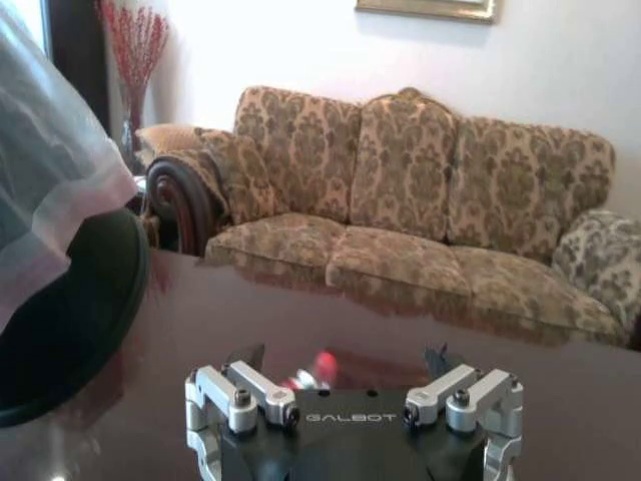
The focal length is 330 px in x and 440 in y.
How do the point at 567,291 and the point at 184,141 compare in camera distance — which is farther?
the point at 184,141

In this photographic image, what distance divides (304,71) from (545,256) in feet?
5.493

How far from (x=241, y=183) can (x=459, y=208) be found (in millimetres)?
1171

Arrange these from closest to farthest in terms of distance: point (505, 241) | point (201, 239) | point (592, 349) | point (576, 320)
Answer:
point (592, 349) < point (576, 320) < point (201, 239) < point (505, 241)

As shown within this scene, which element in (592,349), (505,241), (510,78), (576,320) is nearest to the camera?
(592,349)

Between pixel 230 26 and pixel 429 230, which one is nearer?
pixel 429 230

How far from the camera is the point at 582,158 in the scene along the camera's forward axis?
5.535ft

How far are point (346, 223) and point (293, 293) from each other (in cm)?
102.6

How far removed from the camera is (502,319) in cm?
122.3

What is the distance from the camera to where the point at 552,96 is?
6.443 ft

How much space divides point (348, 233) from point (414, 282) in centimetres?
49.0

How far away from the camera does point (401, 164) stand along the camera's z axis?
186.5 cm

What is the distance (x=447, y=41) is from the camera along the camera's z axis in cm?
203.3

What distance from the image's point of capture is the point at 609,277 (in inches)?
51.97

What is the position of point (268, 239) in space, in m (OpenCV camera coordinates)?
(-0.242, -0.021, 1.442)

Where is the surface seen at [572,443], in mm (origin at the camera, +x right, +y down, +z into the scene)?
(422, 250, 547)

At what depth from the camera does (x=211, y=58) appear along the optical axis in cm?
229.9

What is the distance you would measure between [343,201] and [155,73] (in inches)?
63.87

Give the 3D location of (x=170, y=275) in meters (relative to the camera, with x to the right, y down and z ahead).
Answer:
(-0.434, 0.061, 0.922)

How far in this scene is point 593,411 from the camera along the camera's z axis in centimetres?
63.0

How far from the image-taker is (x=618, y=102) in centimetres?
190.3

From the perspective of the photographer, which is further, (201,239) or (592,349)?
(201,239)

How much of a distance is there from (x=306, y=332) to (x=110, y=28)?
2308 millimetres
